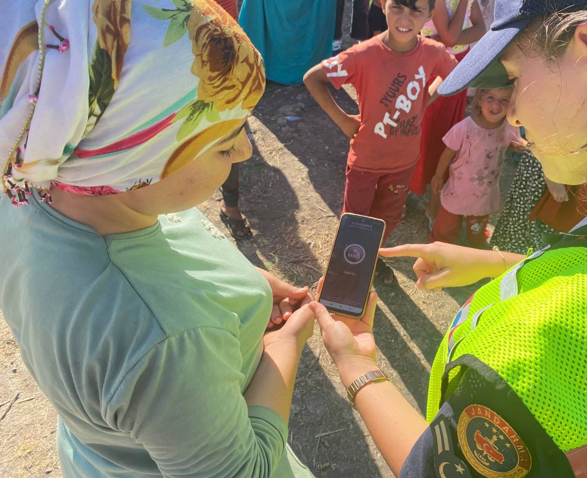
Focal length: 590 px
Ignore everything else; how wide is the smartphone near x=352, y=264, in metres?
0.074
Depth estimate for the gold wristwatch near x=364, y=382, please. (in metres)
0.755
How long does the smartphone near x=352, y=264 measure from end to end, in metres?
0.155
